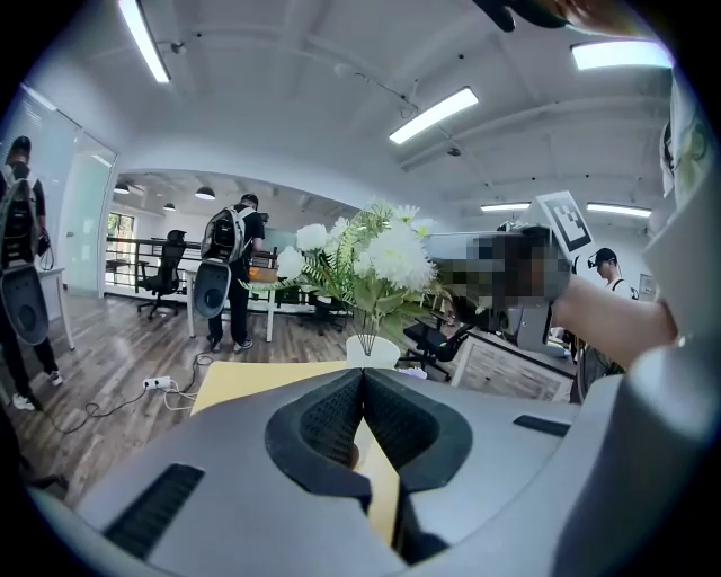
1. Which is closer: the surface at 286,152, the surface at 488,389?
surface at 488,389
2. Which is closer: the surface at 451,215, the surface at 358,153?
surface at 358,153
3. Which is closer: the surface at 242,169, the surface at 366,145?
surface at 242,169
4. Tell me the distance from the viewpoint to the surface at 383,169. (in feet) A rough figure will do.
12
